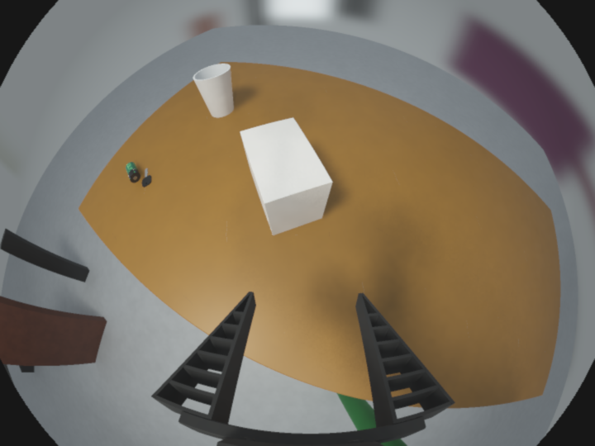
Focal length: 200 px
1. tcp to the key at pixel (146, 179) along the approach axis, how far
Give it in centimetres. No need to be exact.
24 centimetres along the approach axis.
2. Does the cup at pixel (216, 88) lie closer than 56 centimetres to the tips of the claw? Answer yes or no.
Yes
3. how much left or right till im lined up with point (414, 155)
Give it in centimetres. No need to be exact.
Probably 24 centimetres right.
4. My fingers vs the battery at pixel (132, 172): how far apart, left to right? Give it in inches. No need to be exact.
Just about 14 inches left.
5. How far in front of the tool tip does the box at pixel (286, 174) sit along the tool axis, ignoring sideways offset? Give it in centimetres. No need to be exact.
Something like 13 centimetres.
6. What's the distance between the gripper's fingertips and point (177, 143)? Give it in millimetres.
445 millimetres, roughly.
